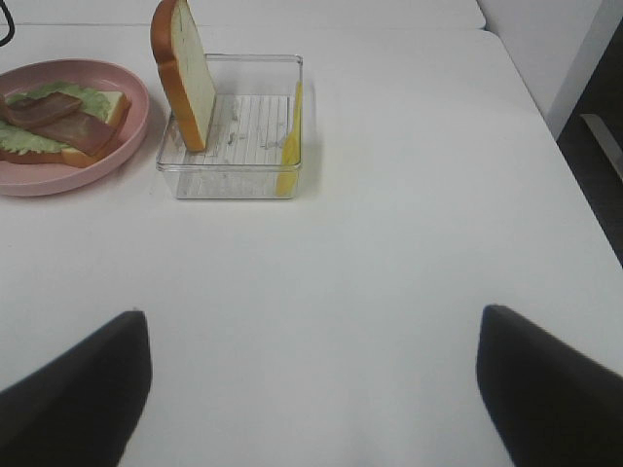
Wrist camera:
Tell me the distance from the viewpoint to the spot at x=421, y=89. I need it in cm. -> 59.1 centimetres.
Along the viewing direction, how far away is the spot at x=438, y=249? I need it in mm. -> 432 millimetres.
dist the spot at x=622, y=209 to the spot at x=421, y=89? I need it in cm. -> 42.7 centimetres.
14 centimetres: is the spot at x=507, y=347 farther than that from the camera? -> No.
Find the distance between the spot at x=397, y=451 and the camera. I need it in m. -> 0.319 metres.
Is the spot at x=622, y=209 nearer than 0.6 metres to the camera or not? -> No.
